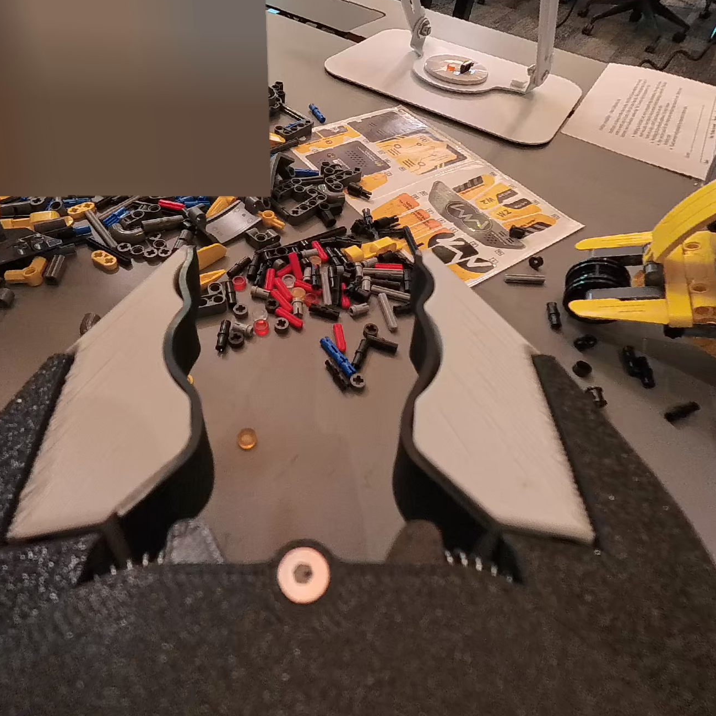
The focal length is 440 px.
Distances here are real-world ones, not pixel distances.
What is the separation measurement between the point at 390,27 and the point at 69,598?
0.613 m

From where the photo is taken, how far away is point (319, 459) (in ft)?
0.625

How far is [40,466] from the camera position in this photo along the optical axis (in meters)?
0.067

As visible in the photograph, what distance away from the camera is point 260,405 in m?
0.198

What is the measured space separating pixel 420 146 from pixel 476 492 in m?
0.331

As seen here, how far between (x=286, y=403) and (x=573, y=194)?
27.0 cm

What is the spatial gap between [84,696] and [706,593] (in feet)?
0.233

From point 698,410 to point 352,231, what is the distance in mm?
195

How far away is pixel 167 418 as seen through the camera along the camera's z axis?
76mm

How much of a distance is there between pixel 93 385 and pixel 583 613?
0.267ft

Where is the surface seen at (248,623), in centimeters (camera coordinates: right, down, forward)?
(-1.2, 2.8, 5.2)

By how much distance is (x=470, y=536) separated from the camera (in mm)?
74

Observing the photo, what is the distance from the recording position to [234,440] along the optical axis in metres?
0.188

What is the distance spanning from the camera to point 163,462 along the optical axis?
2.73 inches

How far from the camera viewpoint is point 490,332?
3.94 inches

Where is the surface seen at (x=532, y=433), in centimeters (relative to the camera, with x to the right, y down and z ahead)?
(2.8, 1.2, 8.0)

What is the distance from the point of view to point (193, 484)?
0.237 ft

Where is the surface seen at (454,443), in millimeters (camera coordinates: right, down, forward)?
(15, 13, 77)
